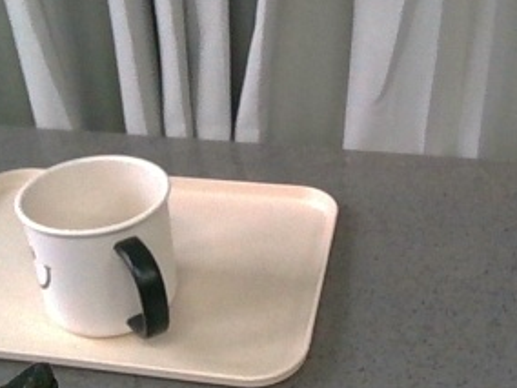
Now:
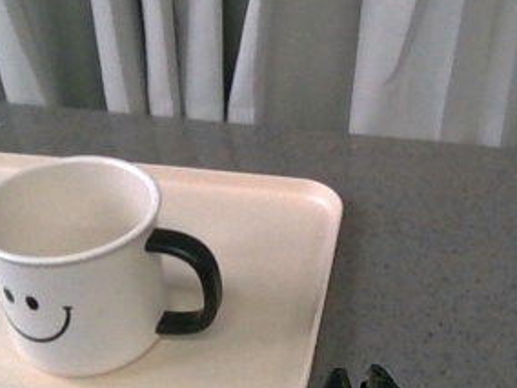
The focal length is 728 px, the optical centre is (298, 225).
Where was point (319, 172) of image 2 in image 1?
[317, 182]
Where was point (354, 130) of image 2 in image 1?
[347, 145]
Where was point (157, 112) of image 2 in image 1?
[171, 133]
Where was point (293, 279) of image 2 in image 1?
[295, 266]
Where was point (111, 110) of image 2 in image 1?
[131, 132]
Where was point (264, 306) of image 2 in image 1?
[271, 291]
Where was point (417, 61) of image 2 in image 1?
[401, 83]
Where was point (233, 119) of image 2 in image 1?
[240, 138]
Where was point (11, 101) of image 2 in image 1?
[41, 126]
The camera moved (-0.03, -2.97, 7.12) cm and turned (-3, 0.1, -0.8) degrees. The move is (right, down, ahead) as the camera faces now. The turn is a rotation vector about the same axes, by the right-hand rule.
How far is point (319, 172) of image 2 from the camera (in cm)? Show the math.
Same point in image 1: (317, 182)
Lens distortion: small
With the camera's turn undone = (317, 182) rotated by (3, -0.1, 0.8) degrees = (317, 144)
Parallax in y = 144 - 172 = -28 px
Pixels from centre = 144 - 225 = -81 px
Depth = (focal length × move down - pixels from centre × move ahead) / parallax = (728 × (-2.97) - (-81) × 7.12) / (-28) = (-2162.16 - (-576.72)) / (-28) = -1585.44 / (-28) = 56.6 cm
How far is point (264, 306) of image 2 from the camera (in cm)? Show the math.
Same point in image 1: (271, 291)
Lens distortion: small
With the camera's turn undone = (271, 291) rotated by (3, -0.1, 0.8) degrees = (269, 252)
Parallax in y = 252 - 306 = -54 px
Pixels from centre = 252 - 225 = 27 px
Depth = (focal length × move down - pixels from centre × move ahead) / parallax = (728 × (-2.97) - 27 × 7.12) / (-54) = (-2162.16 - 192.24) / (-54) = -2354.4 / (-54) = 43.6 cm
